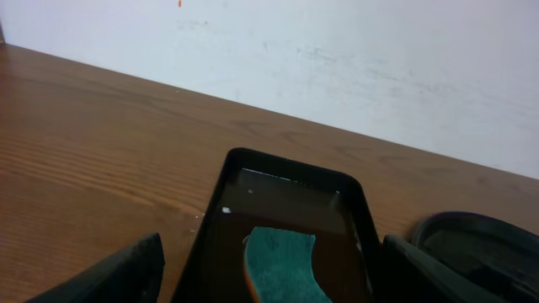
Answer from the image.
Lateral shift needed to align the end effector with the sponge @ <282, 257>? (in mm) Answer: right: 12 mm
What depth does the camera see the sponge @ <282, 257> at? (in mm) Answer: about 256 mm
Give the vertical distance between the gripper's pointing direction and the sponge @ <282, 257> in the hand-mounted camera view. (in mm) Answer: down: 129 mm
